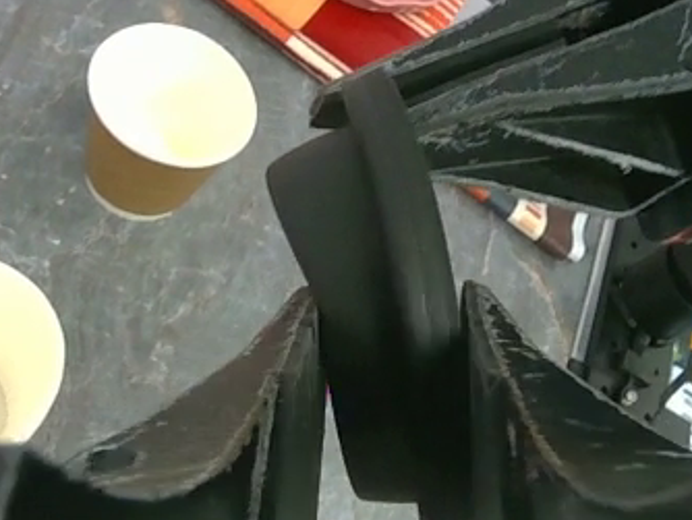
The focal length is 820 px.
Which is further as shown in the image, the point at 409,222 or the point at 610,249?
the point at 610,249

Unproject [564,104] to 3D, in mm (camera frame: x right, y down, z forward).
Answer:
(42, -30, 153)

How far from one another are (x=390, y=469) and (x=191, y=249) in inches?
14.68

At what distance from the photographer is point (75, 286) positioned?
458mm

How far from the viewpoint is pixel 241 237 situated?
0.514 m

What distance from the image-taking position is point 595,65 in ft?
0.481

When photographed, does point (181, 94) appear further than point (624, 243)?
No

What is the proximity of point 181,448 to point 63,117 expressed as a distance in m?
0.456

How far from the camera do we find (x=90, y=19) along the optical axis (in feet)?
1.748

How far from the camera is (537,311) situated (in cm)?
59.1

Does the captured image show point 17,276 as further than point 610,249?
No

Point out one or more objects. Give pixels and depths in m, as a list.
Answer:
- lid (373,218): 0.132 m

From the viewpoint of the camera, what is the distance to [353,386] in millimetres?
136

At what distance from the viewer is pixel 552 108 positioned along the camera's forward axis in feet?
0.541

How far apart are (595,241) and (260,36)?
0.310 m

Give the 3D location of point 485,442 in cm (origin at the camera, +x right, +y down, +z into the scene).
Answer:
(1.8, 2.3, 10.3)

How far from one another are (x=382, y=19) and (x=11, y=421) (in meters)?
0.417

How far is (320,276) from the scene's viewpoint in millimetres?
137
